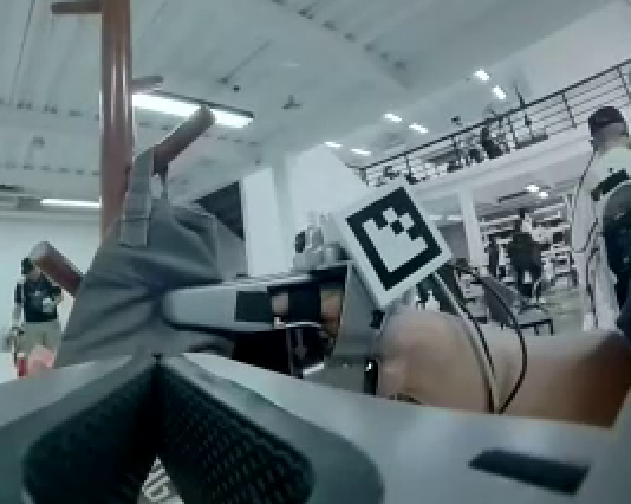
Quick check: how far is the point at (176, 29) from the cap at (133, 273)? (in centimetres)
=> 229.8
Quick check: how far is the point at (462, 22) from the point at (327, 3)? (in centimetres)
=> 121.0
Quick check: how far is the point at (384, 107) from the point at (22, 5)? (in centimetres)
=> 309.9
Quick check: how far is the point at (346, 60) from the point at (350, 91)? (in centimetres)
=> 84.1
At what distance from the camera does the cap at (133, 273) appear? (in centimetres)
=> 22.0
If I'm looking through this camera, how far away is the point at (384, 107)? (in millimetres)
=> 3363
